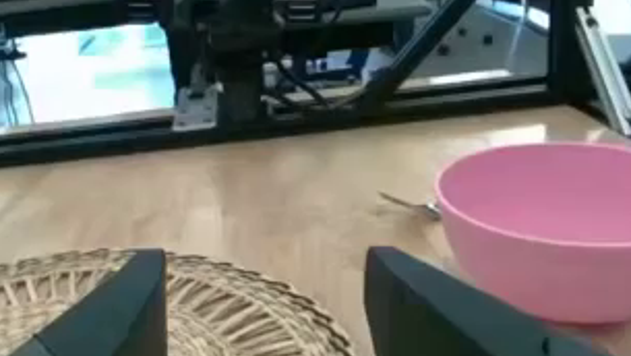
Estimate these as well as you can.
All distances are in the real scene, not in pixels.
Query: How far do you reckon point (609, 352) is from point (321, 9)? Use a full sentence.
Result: Point (321, 9) lies at a distance from point (609, 352) of about 33.9 centimetres.
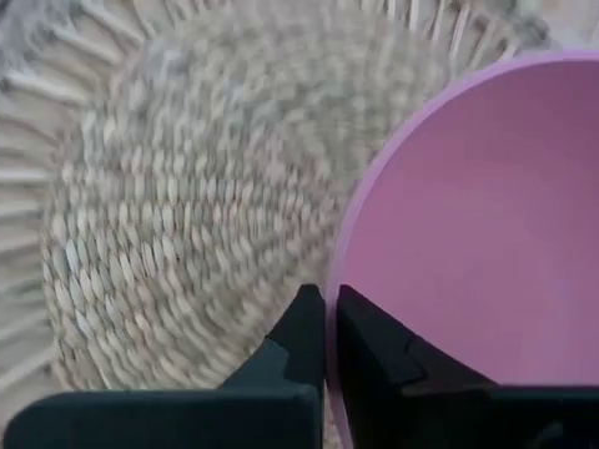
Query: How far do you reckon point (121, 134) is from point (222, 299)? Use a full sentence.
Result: Point (222, 299) lies at a distance from point (121, 134) of about 8.4 centimetres.
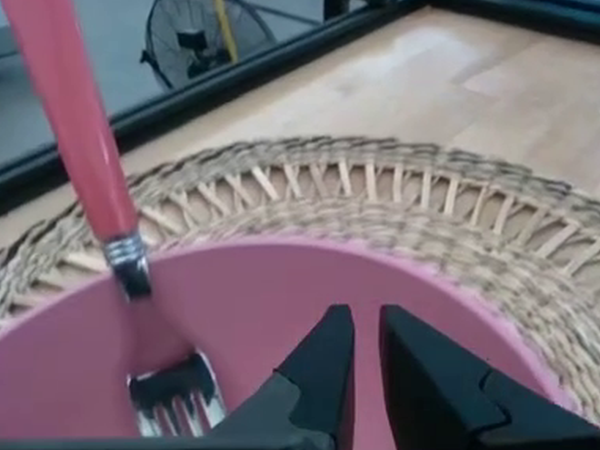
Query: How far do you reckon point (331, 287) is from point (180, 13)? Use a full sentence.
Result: Point (180, 13) lies at a distance from point (331, 287) of about 165.8 centimetres.
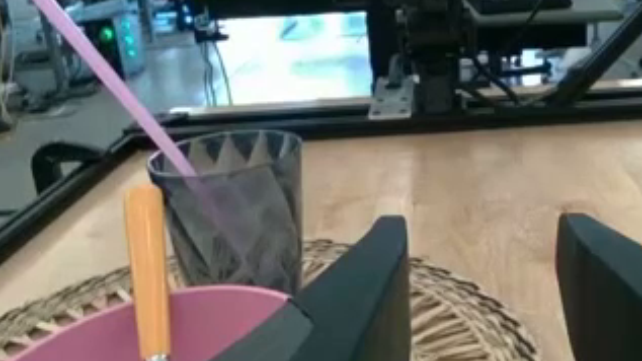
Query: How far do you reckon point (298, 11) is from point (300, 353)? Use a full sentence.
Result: Point (300, 353) lies at a distance from point (298, 11) of about 114.0 centimetres.
